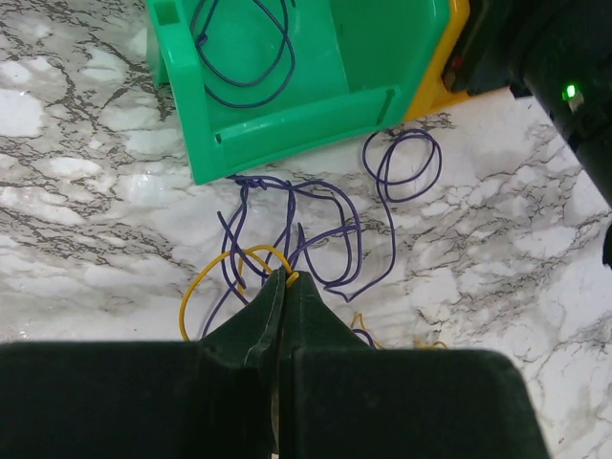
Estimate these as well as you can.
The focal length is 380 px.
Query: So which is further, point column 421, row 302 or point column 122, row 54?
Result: Point column 421, row 302.
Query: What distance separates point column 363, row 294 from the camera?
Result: 9.6 inches.
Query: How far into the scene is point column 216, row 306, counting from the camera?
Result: 8.2 inches.
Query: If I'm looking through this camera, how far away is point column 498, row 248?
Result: 11.4 inches.
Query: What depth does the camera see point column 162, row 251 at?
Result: 7.7 inches.
